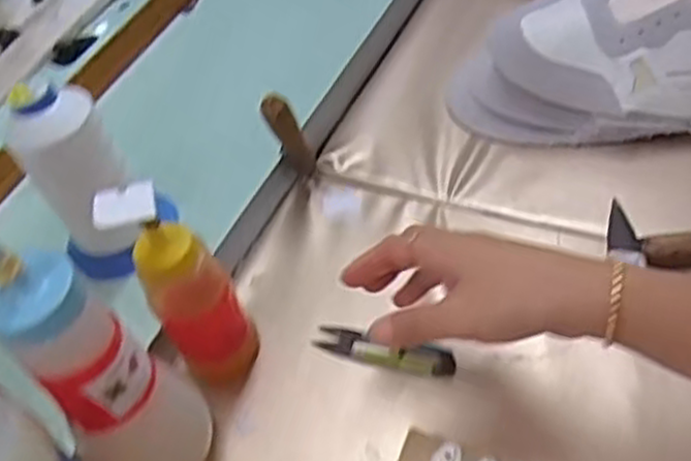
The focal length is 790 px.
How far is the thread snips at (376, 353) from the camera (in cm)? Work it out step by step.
Opposite edges: (314, 339), (456, 368)
Physical size ≈ 9.5 cm
Apparent size = √((456 − 314)² + (368 − 339)²) = 145 px
Distance from the camera = focal length × physical size ÷ apparent size = 790 × 9.5 ÷ 145 = 51.8 cm
